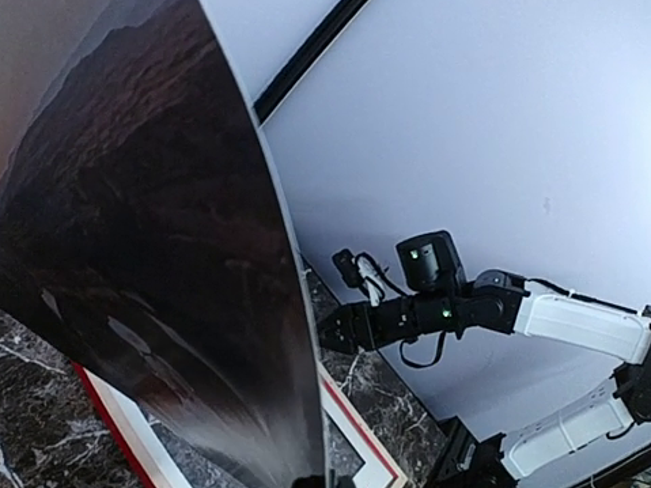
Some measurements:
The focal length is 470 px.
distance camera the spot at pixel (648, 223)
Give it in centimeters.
approximately 64.7 centimeters
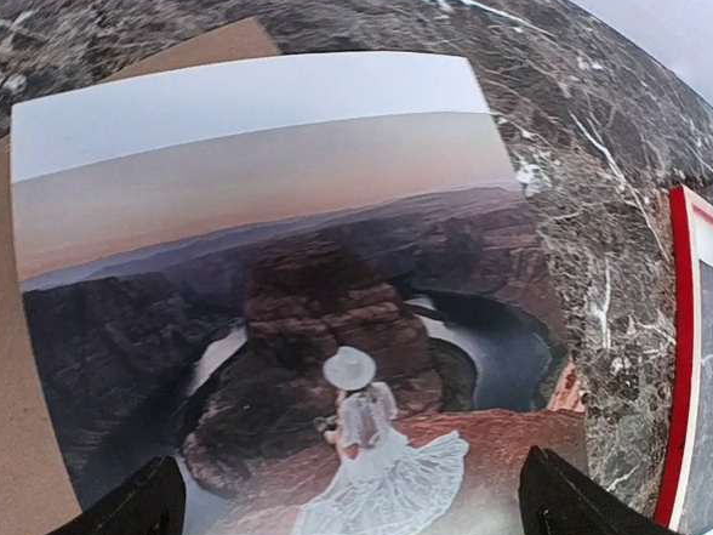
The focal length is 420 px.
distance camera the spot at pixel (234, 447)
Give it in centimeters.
approximately 17.8 centimeters
